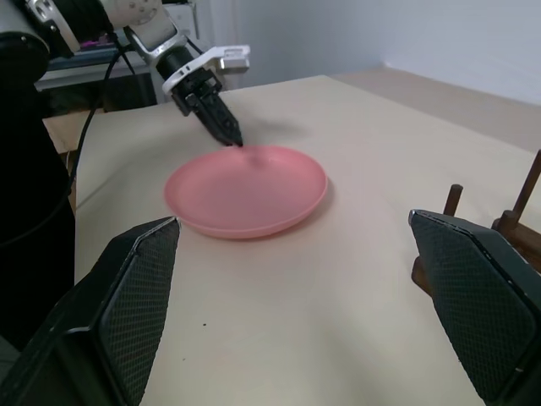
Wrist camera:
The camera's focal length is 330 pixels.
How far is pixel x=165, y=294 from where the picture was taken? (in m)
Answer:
0.086 m.
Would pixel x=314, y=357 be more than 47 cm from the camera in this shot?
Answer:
No.
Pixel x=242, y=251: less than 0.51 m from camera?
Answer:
Yes.
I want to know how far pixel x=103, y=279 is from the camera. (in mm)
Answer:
64 mm.
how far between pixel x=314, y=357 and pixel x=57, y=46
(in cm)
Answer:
38.6 cm.
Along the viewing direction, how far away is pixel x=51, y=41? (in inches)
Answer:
13.3 in.
